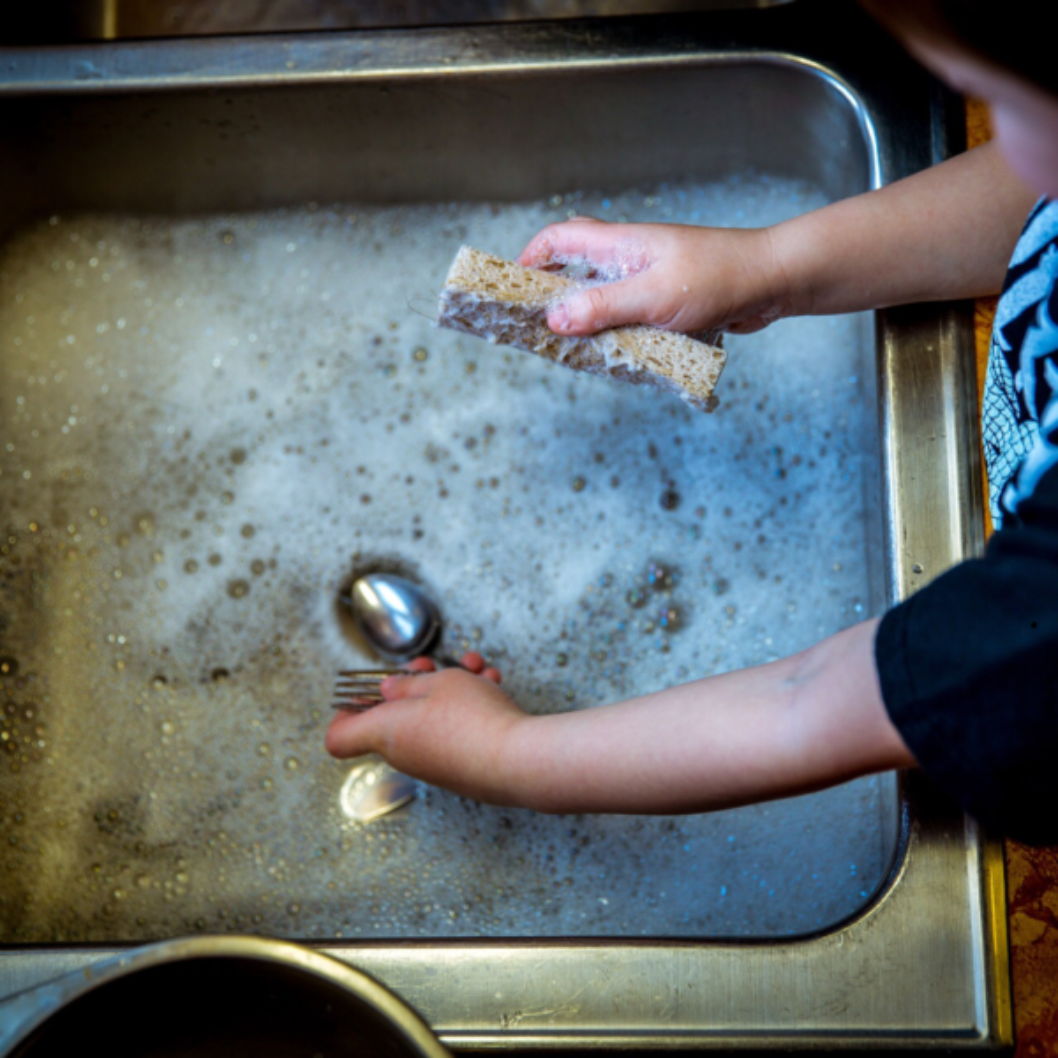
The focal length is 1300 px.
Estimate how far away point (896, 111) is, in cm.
55.0
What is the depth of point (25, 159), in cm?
60.9
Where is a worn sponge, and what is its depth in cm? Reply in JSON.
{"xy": [603, 353], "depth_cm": 51.4}
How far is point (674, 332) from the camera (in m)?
0.509
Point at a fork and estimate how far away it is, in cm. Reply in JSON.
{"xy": [362, 688], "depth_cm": 59.2}
